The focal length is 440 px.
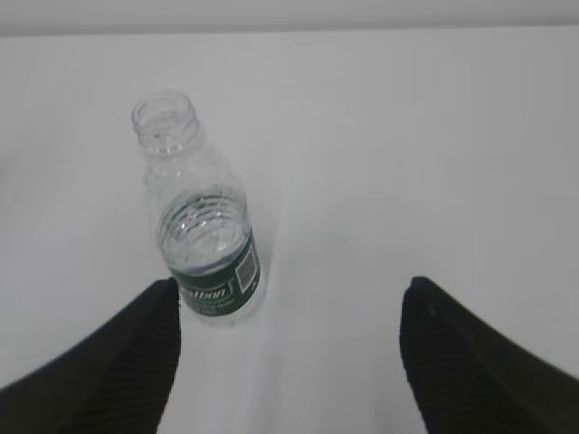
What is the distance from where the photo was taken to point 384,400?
28.6 cm

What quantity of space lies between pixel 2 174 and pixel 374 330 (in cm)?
39.3

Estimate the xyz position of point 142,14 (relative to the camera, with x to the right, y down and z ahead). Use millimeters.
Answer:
(-200, -250, 601)

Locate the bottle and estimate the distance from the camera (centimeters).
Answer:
[205,240], 25.5 centimeters

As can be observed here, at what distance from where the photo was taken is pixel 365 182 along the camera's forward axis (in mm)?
408

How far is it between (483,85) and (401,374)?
331mm

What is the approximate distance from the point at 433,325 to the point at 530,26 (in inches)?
22.41

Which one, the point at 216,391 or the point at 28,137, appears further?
the point at 28,137

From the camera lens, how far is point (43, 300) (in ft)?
1.16

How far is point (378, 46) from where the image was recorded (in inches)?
21.40

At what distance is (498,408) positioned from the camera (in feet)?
0.24

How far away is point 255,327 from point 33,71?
0.46 metres

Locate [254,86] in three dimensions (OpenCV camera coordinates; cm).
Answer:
(-4.3, -13.2, 51.3)

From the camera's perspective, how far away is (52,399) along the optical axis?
0.220 ft

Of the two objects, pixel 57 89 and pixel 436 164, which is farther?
pixel 57 89

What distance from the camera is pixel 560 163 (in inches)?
15.83

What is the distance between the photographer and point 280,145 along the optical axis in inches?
17.64

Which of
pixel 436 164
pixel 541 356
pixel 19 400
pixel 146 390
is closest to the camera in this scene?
pixel 19 400
